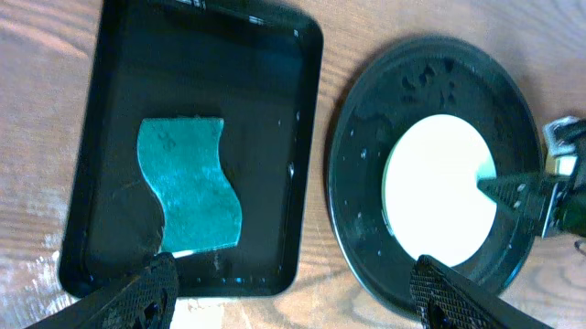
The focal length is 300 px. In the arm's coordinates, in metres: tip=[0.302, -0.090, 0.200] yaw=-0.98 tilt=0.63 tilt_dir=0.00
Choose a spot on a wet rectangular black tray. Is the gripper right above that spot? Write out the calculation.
Wet rectangular black tray: pixel (211, 58)
Going straight down, the gripper lands at: (213, 210)
Error right in the picture ≈ -0.006 m
Error up in the picture ≈ 0.145 m
Picture right, in the arm's axes = (cos(yaw), sin(yaw)) = (cos(-0.98), sin(-0.98)) = (0.557, -0.830)
Picture up, in the arm's axes = (-sin(yaw), cos(yaw)) = (0.830, 0.557)
Move = error right × picture right + error up × picture up = -0.006 × (0.557, -0.830) + 0.145 × (0.830, 0.557) = (0.117, 0.086) m
Target = tip + move = (0.302, -0.090) + (0.117, 0.086) = (0.419, -0.004) m
Distance to move = √(0.117² + 0.086²) = 0.145 m
Lined up (within 0.02 m)? 0.145 ≥ 0.02, so no
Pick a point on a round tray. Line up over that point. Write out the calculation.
Round tray: pixel (434, 77)
Going straight down, the gripper lands at: (213, 210)
Error right in the picture ≈ 0.270 m
Error up in the picture ≈ 0.163 m
Picture right, in the arm's axes = (cos(yaw), sin(yaw)) = (cos(-0.98), sin(-0.98)) = (0.557, -0.830)
Picture up, in the arm's axes = (-sin(yaw), cos(yaw)) = (0.830, 0.557)
Move = error right × picture right + error up × picture up = 0.270 × (0.557, -0.830) + 0.163 × (0.830, 0.557) = (0.286, -0.133) m
Target = tip + move = (0.302, -0.090) + (0.286, -0.133) = (0.588, -0.223) m
Distance to move = √(0.286² + (-0.133)²) = 0.315 m
Lined up to begin with (within 0.02 m)? 0.315 ≥ 0.02, so no
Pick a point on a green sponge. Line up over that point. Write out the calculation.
Green sponge: pixel (178, 146)
Going straight down, the gripper lands at: (213, 210)
Error right in the picture ≈ -0.033 m
Error up in the picture ≈ 0.058 m
Picture right, in the arm's axes = (cos(yaw), sin(yaw)) = (cos(-0.98), sin(-0.98)) = (0.557, -0.830)
Picture up, in the arm's axes = (-sin(yaw), cos(yaw)) = (0.830, 0.557)
Move = error right × picture right + error up × picture up = -0.033 × (0.557, -0.830) + 0.058 × (0.830, 0.557) = (0.030, 0.060) m
Target = tip + move = (0.302, -0.090) + (0.030, 0.060) = (0.332, -0.030) m
Distance to move = √(0.030² + 0.060²) = 0.067 m
Lined up to begin with (within 0.02 m)? 0.067 ≥ 0.02, so no
